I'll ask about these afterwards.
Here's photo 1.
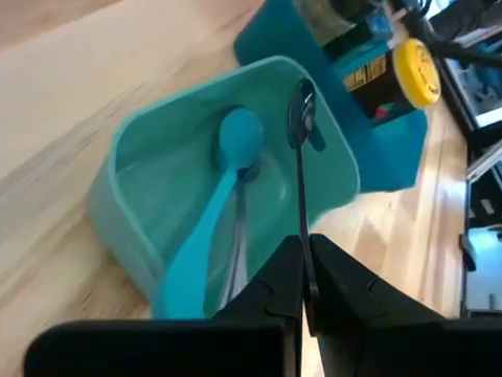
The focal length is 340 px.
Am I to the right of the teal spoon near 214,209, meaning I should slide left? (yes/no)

Yes

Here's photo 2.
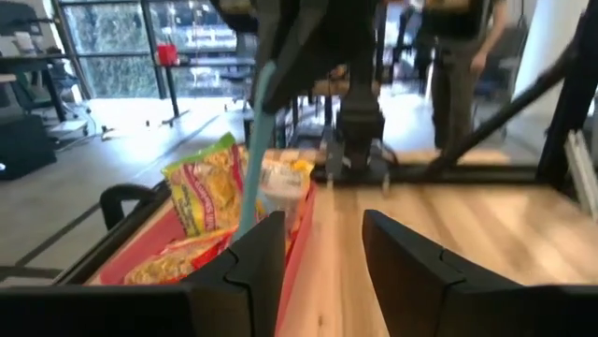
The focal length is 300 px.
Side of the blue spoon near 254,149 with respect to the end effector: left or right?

Left

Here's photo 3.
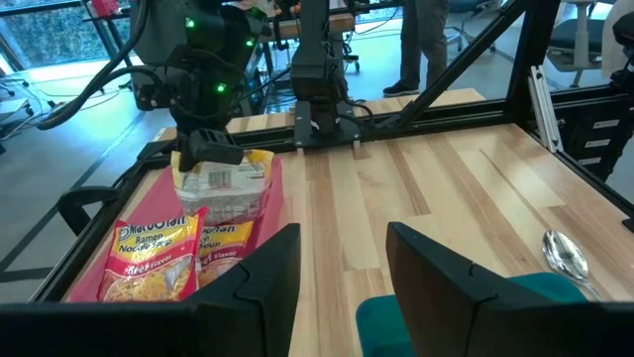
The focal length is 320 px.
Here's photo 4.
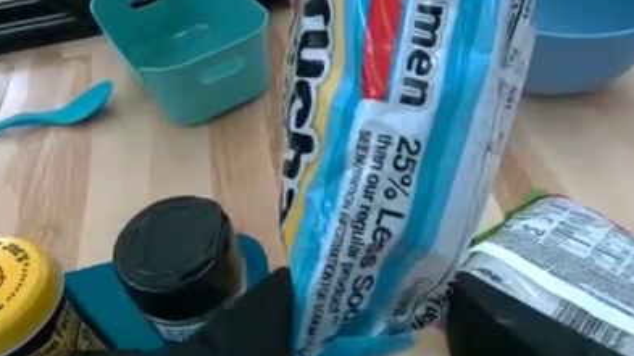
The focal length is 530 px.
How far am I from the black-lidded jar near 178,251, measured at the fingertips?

Approx. 3.9 inches

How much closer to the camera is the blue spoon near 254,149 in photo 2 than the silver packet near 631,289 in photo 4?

2.4 inches

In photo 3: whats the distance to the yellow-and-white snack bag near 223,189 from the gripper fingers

Approx. 12.2 inches

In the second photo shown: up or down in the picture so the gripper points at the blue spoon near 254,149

Up

